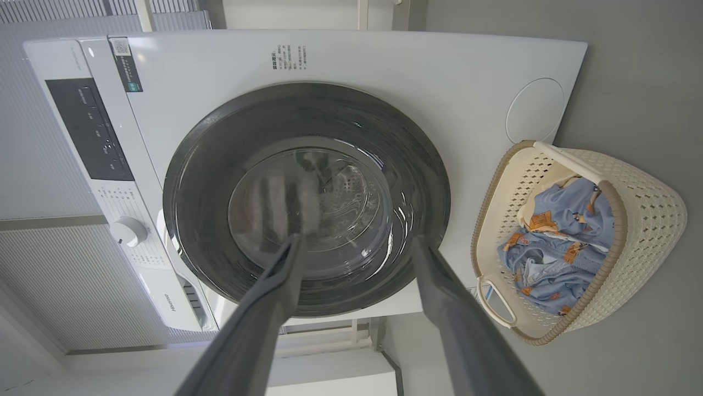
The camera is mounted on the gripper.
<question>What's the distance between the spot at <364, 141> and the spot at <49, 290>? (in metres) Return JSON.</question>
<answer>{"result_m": 1.812}</answer>
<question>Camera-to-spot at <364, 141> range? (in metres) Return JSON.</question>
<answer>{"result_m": 0.395}</answer>
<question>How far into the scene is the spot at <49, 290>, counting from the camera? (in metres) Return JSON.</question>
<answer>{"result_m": 1.249}</answer>
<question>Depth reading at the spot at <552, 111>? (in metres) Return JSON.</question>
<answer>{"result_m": 0.441}</answer>
